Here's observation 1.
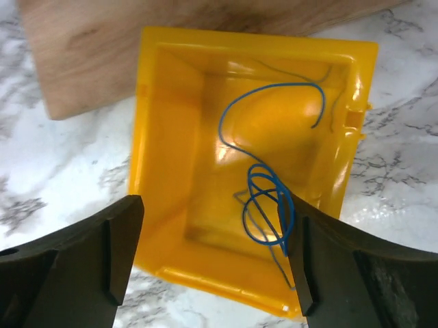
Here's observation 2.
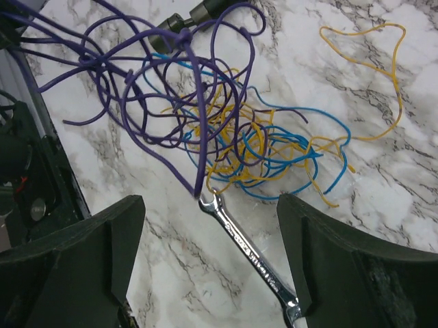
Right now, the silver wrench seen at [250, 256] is 4 inches from the gripper tips.
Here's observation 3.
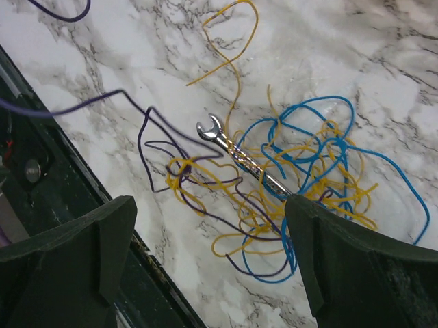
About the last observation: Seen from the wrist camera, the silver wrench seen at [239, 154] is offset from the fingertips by 1 inch to the right.
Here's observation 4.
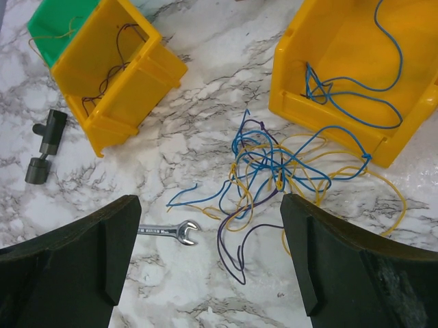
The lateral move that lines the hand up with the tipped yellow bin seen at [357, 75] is 6 inches to the right.
